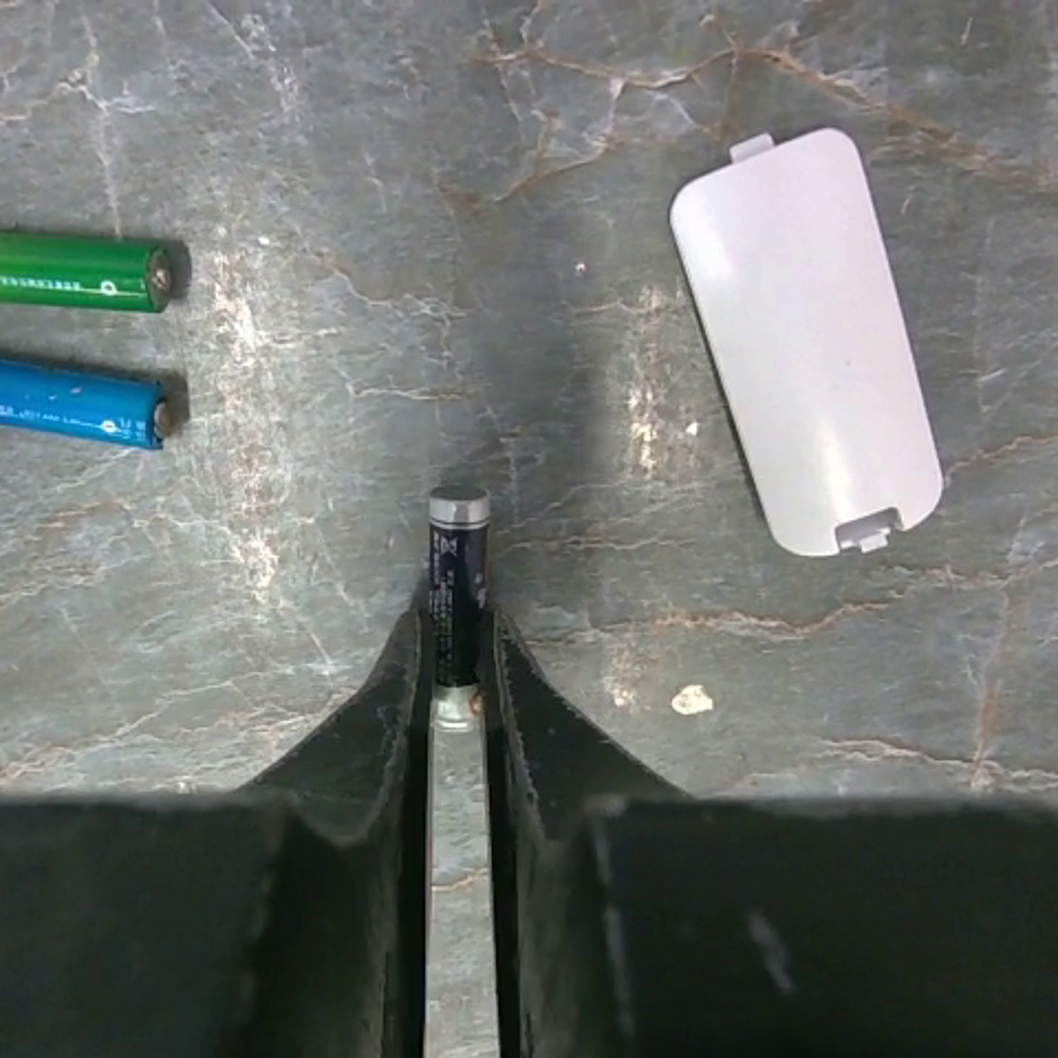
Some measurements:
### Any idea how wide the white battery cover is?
2.8 centimeters.

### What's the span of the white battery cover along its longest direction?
6.4 centimeters.

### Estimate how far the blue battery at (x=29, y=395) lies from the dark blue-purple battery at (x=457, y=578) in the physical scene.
7.1 centimeters.

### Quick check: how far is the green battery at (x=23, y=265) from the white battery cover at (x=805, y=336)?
11.5 centimeters.

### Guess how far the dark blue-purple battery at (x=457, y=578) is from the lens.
13.8 centimeters.

